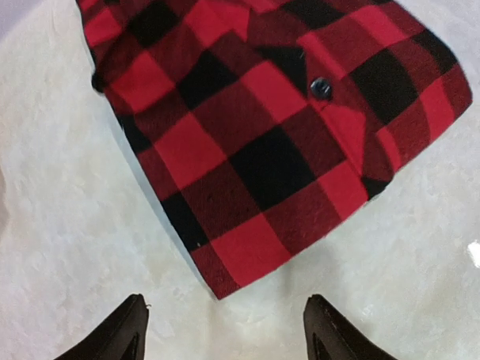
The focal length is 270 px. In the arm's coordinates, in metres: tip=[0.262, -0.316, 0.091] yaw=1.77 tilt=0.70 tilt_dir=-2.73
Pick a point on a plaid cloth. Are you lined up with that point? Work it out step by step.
Plaid cloth: pixel (257, 163)
Spot straight below the gripper: (245, 281)
Gap right in the image ≈ 0.009 m
Gap up in the image ≈ 0.073 m
Image right, in the arm's axes = (cos(yaw), sin(yaw)) = (cos(1.77), sin(1.77)) = (-0.198, 0.980)
Image up, in the arm's axes = (-sin(yaw), cos(yaw)) = (-0.980, -0.198)
Move = gap right × image right + gap up × image up = 0.009 × (-0.198, 0.980) + 0.073 × (-0.980, -0.198) = (-0.073, -0.006) m
Goal = tip + move = (0.262, -0.316) + (-0.073, -0.006) = (0.189, -0.322) m
Distance to move = √((-0.073)² + (-0.006)²) = 0.073 m
Lined up (within 0.02 m)? 0.073 ≥ 0.02, so no
